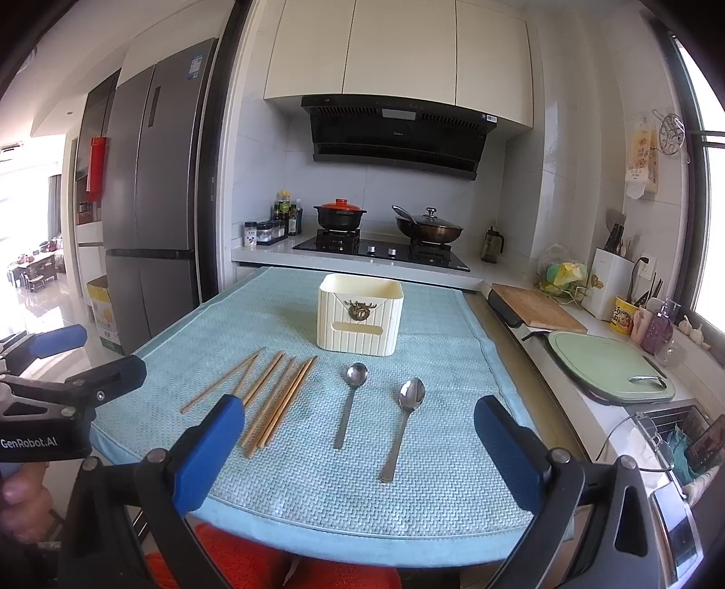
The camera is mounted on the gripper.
Could you work out the distance between the surface at (x=211, y=150) and the surface at (x=524, y=484)?
~122.4 cm.
Work out how far the surface at (x=514, y=199) is from the camera's viewpoint.
~116.2 cm.
Depth estimate for the surface at (x=211, y=150), please.
~84.8 cm.
Report the depth value at the surface at (x=392, y=213).
~148.9 cm.
How do the surface at (x=229, y=238) and the surface at (x=524, y=484) compare, which is closer to the camera?
The surface at (x=524, y=484).
